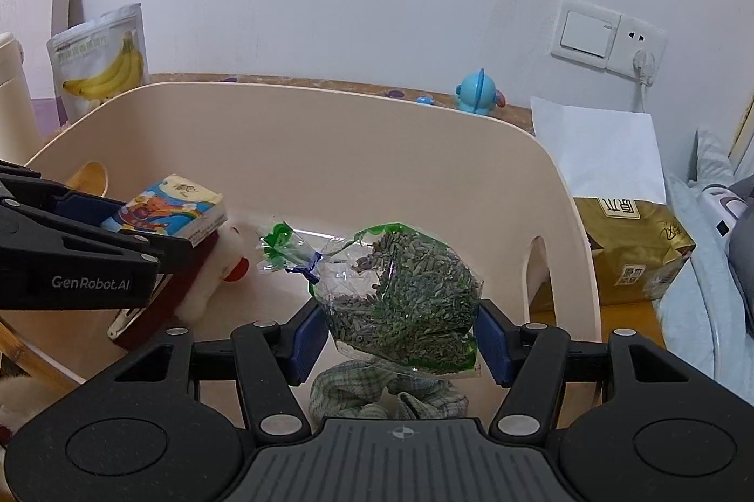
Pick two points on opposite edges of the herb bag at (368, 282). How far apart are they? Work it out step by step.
Real span ≈ 4.5 cm
Endpoints: (363, 359), (373, 227)
Apparent span = sqrt((373 - 363)^2 + (359 - 227)^2) = 132 px
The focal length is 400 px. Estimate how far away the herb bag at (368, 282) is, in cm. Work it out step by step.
Distance from the camera = focal length * real span / apparent span = 400 * 4.5 / 132 = 13.6 cm
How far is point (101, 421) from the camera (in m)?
0.047
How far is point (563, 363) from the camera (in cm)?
7.7
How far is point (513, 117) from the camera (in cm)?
51.9
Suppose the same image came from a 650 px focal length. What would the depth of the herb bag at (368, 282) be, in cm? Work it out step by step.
Distance from the camera = focal length * real span / apparent span = 650 * 4.5 / 132 = 22.2 cm
